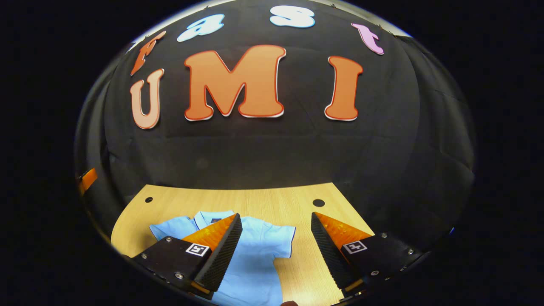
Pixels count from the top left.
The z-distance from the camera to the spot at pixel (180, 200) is 50.5 cm.
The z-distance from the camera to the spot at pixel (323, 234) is 9.6 cm.
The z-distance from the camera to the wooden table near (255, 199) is 55.4 cm.
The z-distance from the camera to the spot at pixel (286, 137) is 47.8 cm.
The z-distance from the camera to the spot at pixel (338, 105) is 41.2 cm.
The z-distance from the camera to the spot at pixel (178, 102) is 35.5 cm.
